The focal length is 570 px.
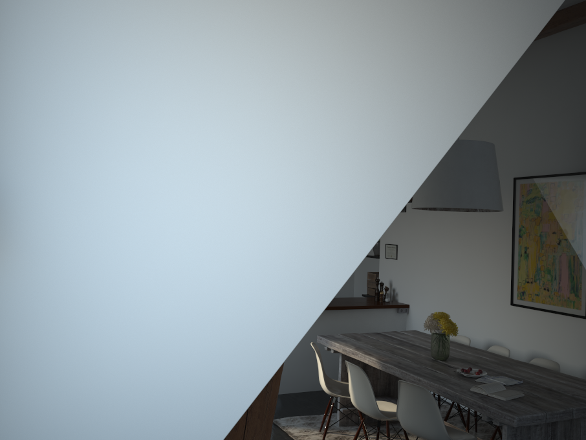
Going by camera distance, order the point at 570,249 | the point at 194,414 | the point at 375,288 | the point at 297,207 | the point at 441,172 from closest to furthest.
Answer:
the point at 194,414 < the point at 297,207 < the point at 441,172 < the point at 570,249 < the point at 375,288

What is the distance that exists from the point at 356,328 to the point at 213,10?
5.67 metres

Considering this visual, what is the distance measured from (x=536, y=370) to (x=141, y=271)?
154 inches

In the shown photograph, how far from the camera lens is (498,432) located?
478cm

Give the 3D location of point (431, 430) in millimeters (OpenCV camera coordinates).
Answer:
(879, 1331, 3643)

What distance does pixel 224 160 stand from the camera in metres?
1.14

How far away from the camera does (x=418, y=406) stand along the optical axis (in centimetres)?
369

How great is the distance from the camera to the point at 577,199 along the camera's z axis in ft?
15.3

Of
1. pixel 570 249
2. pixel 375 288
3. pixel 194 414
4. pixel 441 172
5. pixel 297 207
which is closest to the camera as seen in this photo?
pixel 194 414

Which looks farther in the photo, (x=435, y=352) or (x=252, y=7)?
(x=435, y=352)

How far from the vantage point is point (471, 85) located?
1407 mm

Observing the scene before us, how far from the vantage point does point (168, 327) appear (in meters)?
1.10

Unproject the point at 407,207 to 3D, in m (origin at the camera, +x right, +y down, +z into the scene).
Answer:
(1.37, -0.15, 6.83)

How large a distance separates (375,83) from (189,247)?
56 centimetres

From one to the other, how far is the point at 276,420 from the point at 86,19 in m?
4.72

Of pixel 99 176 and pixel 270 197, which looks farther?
pixel 270 197

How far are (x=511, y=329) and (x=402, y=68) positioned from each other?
4.57m

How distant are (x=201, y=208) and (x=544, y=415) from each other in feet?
9.35

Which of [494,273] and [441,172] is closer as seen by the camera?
[441,172]

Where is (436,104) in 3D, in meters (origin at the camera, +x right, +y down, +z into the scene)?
(0.34, -0.28, 1.36)

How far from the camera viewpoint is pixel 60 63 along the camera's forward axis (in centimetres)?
101

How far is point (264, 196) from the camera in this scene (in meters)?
1.18

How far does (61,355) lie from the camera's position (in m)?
1.02
